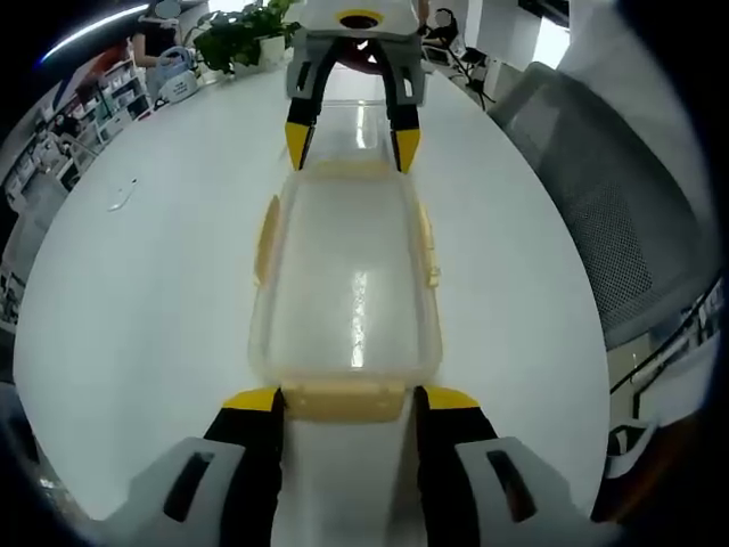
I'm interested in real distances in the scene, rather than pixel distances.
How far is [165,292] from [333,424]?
16.0 centimetres

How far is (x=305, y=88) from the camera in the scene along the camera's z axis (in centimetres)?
14.5

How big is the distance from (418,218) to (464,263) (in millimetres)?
49

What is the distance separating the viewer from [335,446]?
0.350ft

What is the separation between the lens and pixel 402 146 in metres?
0.180

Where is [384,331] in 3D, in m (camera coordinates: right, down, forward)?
(0.014, 0.032, 0.138)

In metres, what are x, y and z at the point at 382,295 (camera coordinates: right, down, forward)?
(0.014, 0.012, 0.148)

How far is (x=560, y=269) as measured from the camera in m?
0.165

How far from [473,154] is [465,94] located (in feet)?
1.029

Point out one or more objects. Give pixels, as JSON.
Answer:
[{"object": "clear plastic container", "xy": [347, 285]}, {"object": "grey mesh chair", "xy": [621, 206]}, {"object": "round white table", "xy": [137, 285]}]

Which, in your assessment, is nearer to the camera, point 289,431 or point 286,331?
point 289,431

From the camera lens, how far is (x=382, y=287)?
5.95 inches

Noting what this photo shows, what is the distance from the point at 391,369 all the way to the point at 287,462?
0.081 meters

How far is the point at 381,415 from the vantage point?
111 mm

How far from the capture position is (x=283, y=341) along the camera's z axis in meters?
0.133

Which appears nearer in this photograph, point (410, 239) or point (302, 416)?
point (302, 416)

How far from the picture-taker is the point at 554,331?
13.8 cm

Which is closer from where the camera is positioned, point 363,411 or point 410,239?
point 363,411
